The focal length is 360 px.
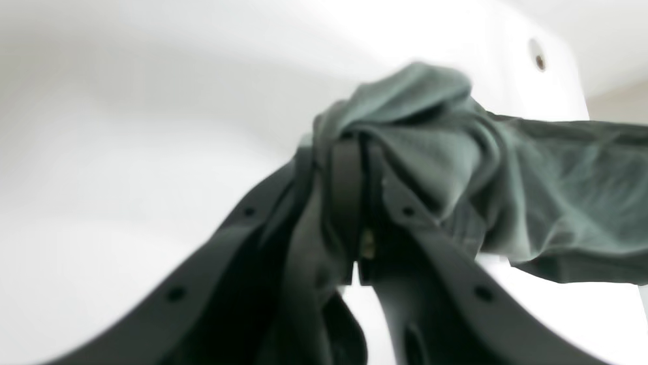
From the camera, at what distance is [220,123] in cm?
24.6

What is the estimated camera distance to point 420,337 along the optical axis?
3.00 inches

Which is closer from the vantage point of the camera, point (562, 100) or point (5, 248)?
point (5, 248)

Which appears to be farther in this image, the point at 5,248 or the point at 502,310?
the point at 5,248

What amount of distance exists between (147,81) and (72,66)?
39 millimetres

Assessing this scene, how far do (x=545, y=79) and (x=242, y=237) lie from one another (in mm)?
698

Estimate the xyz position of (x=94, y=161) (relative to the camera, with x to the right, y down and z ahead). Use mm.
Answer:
(-129, -12, 201)

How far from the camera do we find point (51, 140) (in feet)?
0.631

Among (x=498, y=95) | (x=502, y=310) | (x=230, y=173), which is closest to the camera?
(x=502, y=310)

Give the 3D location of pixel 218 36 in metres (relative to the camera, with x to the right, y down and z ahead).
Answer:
(-0.076, -0.106, 0.258)

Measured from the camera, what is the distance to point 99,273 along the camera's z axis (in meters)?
0.194

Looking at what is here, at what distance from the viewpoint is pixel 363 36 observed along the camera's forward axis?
34.9 cm

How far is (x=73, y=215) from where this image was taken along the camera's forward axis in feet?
0.631

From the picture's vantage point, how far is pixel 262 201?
0.093 meters

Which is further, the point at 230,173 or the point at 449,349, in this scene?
the point at 230,173

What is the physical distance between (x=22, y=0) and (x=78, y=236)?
0.133 metres

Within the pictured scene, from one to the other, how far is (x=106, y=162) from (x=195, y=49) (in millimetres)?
97

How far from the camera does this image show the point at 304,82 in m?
0.292

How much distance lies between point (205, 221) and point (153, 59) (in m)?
0.109

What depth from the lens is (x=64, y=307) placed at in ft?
0.601

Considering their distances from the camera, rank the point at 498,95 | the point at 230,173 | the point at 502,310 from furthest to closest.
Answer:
1. the point at 498,95
2. the point at 230,173
3. the point at 502,310

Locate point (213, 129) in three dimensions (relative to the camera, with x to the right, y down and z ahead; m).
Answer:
(-0.075, -0.036, 0.242)

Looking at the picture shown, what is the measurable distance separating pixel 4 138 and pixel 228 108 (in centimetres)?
12.1
